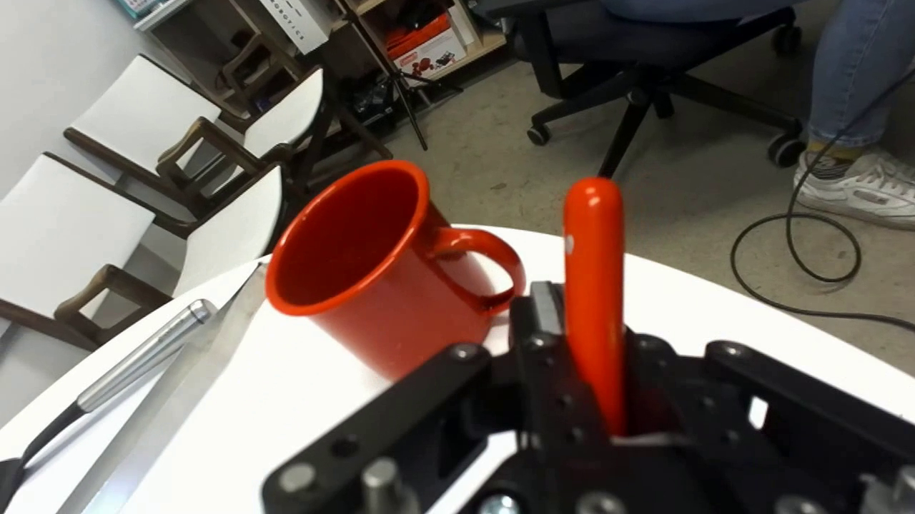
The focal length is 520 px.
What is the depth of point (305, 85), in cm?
195.5
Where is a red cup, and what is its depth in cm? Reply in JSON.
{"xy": [422, 314], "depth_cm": 22.7}
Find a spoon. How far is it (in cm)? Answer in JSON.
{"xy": [595, 285], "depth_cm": 11.6}
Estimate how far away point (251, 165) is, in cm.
153.2
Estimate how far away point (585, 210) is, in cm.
11.5
